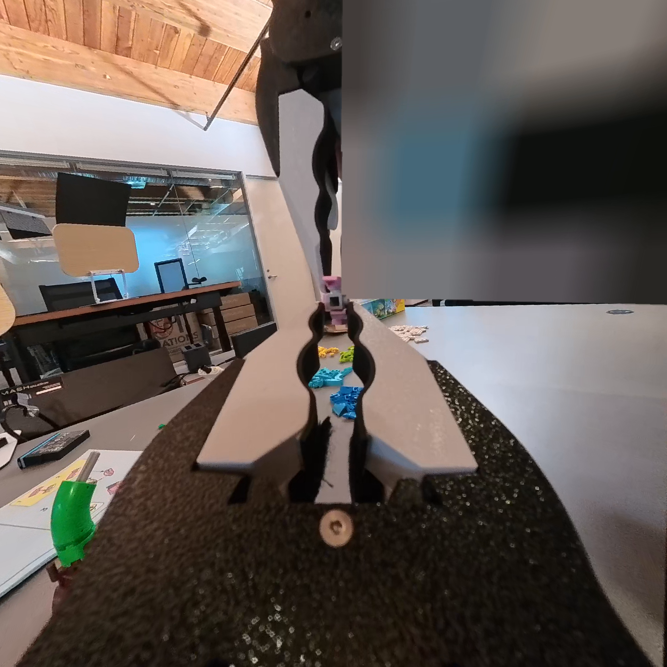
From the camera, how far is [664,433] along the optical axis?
21.3 cm

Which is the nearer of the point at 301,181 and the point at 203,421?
the point at 203,421

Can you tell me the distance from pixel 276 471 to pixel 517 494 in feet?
0.174

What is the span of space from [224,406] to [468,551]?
6.3 cm

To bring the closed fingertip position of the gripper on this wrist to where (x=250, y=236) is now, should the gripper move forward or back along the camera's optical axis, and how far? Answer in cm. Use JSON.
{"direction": "forward", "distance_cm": 408.0}

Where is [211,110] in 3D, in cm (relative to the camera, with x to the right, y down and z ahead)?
(-157.4, -287.6, 361.7)

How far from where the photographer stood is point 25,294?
264.9cm

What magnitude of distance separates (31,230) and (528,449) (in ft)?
6.326

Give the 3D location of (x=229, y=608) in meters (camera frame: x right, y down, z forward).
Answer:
(-0.015, 0.040, 0.041)

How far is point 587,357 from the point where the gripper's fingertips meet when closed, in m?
0.385

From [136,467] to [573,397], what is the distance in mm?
354

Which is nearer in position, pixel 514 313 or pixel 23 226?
pixel 514 313

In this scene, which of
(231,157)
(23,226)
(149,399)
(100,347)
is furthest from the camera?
(231,157)

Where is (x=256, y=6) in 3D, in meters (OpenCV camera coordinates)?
(-0.739, -3.132, 2.677)

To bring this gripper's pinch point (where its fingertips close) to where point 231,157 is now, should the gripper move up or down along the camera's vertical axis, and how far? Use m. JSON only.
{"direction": "up", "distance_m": 2.445}

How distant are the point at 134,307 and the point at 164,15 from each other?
2513 millimetres

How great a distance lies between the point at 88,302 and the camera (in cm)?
215.6

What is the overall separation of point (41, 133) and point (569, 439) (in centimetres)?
441.6

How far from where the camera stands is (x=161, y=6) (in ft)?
7.289

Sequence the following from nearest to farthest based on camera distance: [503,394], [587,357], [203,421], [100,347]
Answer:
1. [203,421]
2. [503,394]
3. [587,357]
4. [100,347]

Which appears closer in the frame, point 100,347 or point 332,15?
point 332,15

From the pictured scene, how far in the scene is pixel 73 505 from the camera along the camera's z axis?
144 mm

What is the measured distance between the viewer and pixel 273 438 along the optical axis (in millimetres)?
69

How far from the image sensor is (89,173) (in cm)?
307.3

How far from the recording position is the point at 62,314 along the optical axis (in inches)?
51.48

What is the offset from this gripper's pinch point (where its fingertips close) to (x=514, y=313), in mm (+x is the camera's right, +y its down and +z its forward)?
(411, -31, 483)

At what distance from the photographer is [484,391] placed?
0.318m
